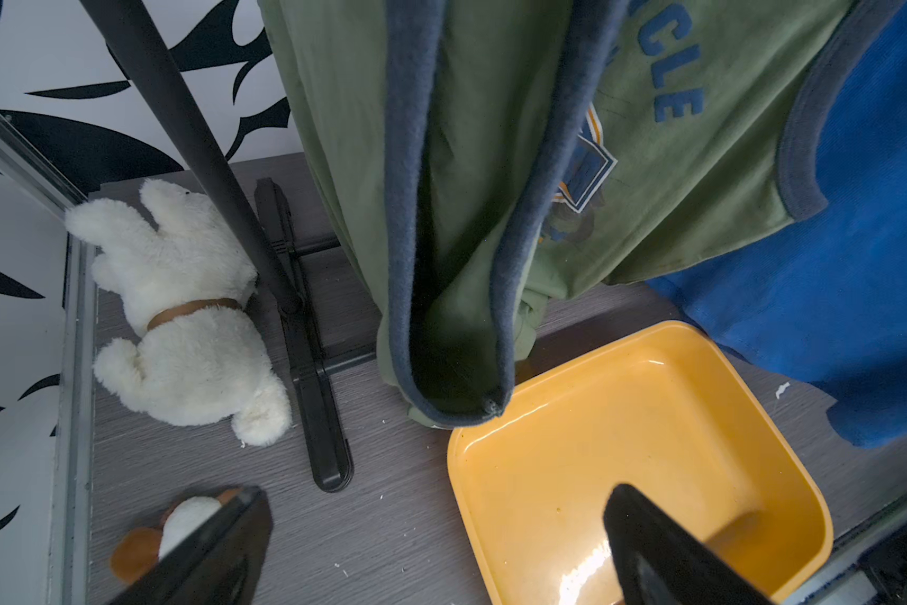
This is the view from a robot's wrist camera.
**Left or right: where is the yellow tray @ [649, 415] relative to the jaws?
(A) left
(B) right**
B

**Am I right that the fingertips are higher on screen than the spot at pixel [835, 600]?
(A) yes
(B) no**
A

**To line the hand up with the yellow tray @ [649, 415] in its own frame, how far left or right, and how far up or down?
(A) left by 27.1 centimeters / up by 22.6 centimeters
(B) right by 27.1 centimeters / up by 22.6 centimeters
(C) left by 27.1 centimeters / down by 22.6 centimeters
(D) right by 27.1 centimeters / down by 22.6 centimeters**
D

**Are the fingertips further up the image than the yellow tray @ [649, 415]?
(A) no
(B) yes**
A

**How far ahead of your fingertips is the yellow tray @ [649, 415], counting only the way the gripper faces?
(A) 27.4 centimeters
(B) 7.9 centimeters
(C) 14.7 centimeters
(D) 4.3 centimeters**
A

